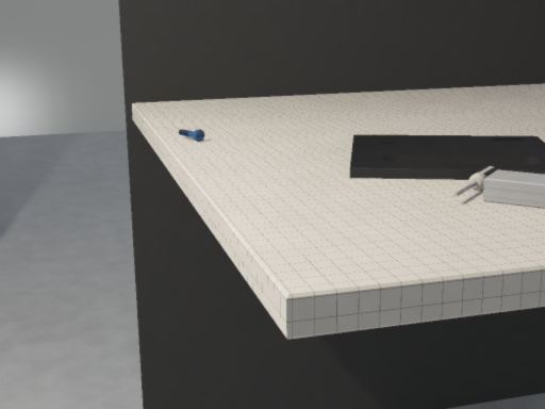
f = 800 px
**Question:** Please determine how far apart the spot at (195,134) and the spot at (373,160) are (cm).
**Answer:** 26 centimetres

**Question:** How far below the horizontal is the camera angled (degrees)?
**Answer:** 15°

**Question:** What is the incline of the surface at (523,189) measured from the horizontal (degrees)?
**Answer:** 88°

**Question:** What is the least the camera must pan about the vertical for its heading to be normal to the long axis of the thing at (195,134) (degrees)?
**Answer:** 47°

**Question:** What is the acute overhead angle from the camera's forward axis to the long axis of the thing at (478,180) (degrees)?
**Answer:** 33°

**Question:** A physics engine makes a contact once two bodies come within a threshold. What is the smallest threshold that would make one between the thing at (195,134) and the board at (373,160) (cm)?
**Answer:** 18 centimetres

